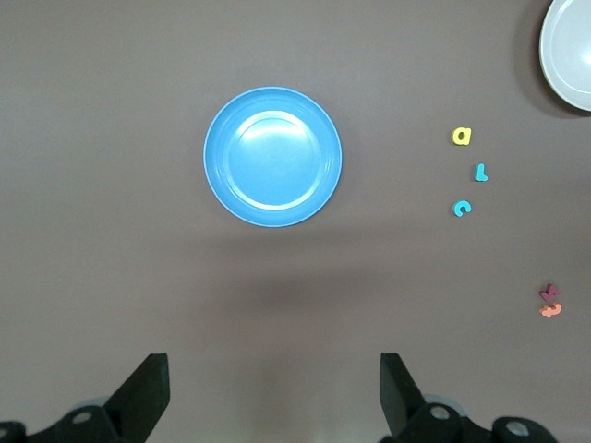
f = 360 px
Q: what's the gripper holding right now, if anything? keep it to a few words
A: nothing, it's empty
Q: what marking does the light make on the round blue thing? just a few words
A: a shiny pale ring
Q: How far back from the lens is pixel (138, 185)?
A: 53.8 centimetres
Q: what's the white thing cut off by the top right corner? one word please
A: plate
Q: Measure how far pixel (138, 185) and the blue plate located at (273, 157) are from each other.
A: 20.9 centimetres
Q: Need depth of the blue plate located at (273, 157) from the camera.
A: 52.6 centimetres
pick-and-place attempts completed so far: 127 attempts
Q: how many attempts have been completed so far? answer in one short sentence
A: 127 attempts have been completed so far.
